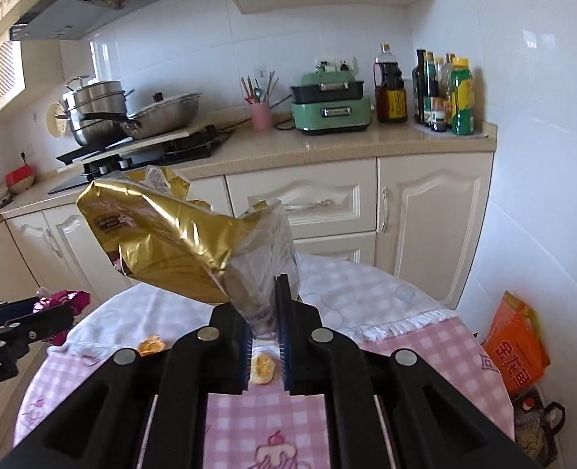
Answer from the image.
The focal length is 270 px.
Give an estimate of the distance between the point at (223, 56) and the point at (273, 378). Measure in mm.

Roughly 1196 mm.

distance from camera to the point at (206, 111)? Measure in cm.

I'd say 109.8 cm.

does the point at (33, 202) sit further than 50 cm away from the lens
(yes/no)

Yes.

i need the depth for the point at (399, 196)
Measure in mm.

716 mm or so.

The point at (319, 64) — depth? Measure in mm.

I'd say 995 mm.

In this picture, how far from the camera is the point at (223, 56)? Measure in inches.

38.4 in.

